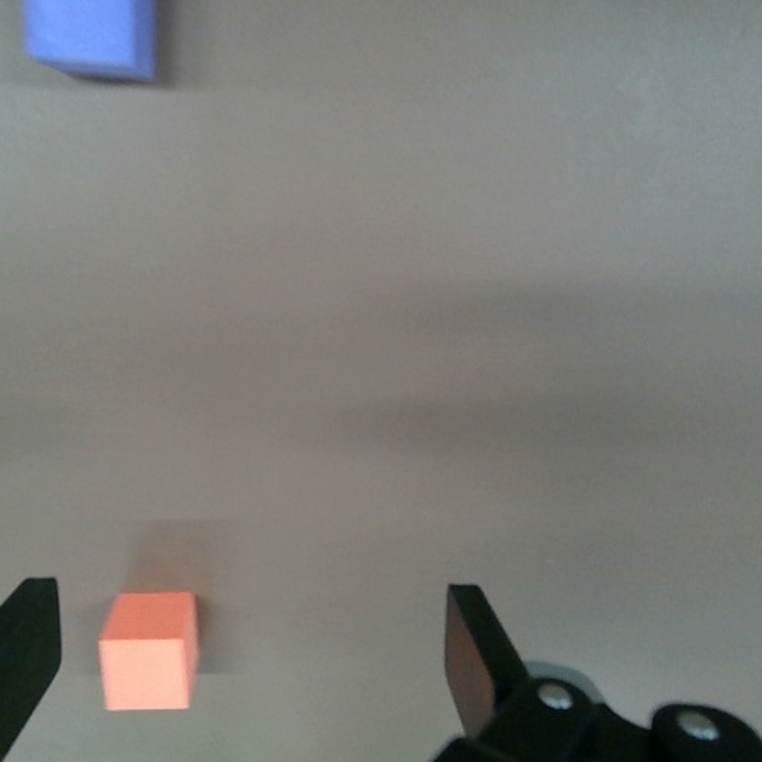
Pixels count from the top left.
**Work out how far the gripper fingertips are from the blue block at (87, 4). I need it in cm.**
33.8 cm

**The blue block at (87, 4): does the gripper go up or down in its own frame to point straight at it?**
up

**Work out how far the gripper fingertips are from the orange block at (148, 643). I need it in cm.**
36.6 cm

